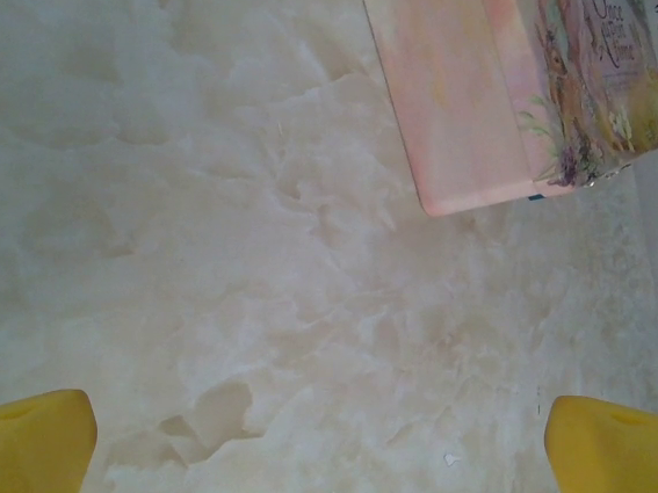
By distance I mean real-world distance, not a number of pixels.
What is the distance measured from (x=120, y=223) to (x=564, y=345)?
0.367m

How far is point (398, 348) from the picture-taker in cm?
25.7

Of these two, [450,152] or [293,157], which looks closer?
[293,157]

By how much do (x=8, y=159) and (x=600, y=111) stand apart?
301 mm

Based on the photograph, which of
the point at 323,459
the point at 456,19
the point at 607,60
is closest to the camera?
the point at 323,459

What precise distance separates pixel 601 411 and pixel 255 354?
14.2 cm

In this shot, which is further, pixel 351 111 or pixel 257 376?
pixel 351 111

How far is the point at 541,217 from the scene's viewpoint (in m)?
0.394

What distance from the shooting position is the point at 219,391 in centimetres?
18.5

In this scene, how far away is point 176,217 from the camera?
184 millimetres

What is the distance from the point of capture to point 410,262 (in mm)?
274

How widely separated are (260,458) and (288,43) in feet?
0.657

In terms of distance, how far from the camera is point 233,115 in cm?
20.8

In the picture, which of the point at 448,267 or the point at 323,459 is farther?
the point at 448,267

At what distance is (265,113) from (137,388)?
134mm

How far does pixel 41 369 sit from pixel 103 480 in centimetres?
4.4

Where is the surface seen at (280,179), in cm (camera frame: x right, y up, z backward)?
(-2.3, 3.2, -22.0)

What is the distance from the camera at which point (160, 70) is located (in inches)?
7.38

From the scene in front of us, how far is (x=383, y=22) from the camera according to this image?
27.3 cm

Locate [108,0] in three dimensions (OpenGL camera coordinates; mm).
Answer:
(-87, 97, -177)

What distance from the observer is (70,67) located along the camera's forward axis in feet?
0.540

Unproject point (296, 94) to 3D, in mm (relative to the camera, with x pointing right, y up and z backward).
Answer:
(-17, 78, -234)

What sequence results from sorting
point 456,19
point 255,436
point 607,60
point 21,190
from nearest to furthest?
point 21,190 < point 255,436 < point 456,19 < point 607,60
